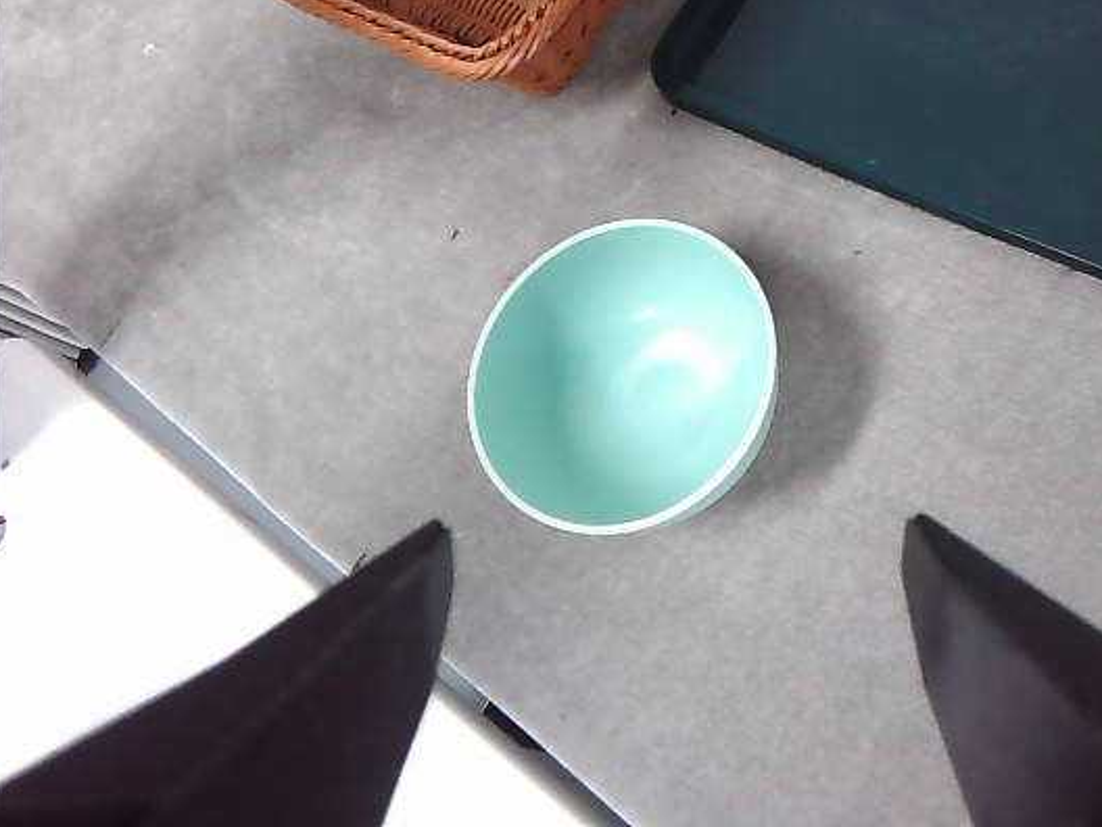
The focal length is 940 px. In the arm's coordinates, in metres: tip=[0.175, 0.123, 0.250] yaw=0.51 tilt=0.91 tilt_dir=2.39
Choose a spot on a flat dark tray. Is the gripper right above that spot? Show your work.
Flat dark tray: at (992, 55)
Spot straight below the gripper: (922, 709)
Error right in the image: about 0.059 m
Error up in the image: about 0.250 m
Image right, in the arm's axes = (cos(yaw), sin(yaw)) = (cos(0.51), sin(0.51)) = (0.873, 0.488)
Image up, in the arm's axes = (-sin(yaw), cos(yaw)) = (-0.488, 0.873)
Move = error right * image right + error up * image up = 0.059 * (0.873, 0.488) + 0.250 * (-0.488, 0.873) = (-0.070, 0.247) m
New position = tip + move = (0.175, 0.123) + (-0.070, 0.247) = (0.105, 0.370) m
Length of the move = sqrt((-0.070)^2 + 0.247^2) = 0.257 m
Lined up (within 0.02 m)? 0.257 >= 0.02, so no
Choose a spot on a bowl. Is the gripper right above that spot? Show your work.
Bowl: at (627, 374)
Spot straight below the gripper: (922, 709)
Error right in the image: about -0.104 m
Error up in the image: about 0.133 m
Image right, in the arm's axes = (cos(yaw), sin(yaw)) = (cos(0.51), sin(0.51)) = (0.873, 0.488)
Image up, in the arm's axes = (-sin(yaw), cos(yaw)) = (-0.488, 0.873)
Move = error right * image right + error up * image up = -0.104 * (0.873, 0.488) + 0.133 * (-0.488, 0.873) = (-0.156, 0.065) m
New position = tip + move = (0.175, 0.123) + (-0.156, 0.065) = (0.019, 0.188) m
Length of the move = sqrt((-0.156)^2 + 0.065^2) = 0.169 m
Lined up (within 0.02 m)? 0.169 >= 0.02, so no
